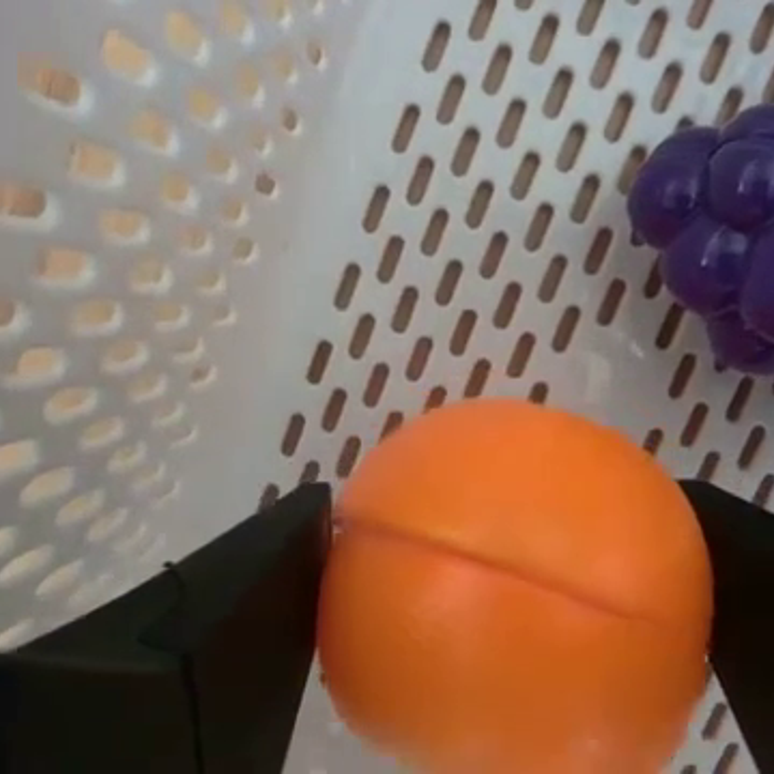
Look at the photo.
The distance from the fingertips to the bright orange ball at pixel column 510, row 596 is 1.4 inches.
